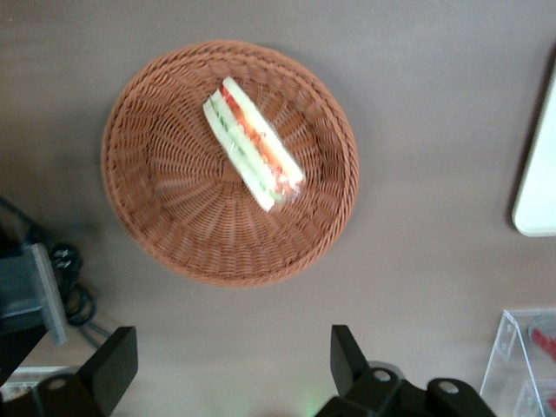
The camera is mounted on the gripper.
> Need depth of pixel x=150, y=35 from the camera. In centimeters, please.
37.5
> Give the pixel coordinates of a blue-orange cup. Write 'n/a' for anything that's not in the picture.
n/a
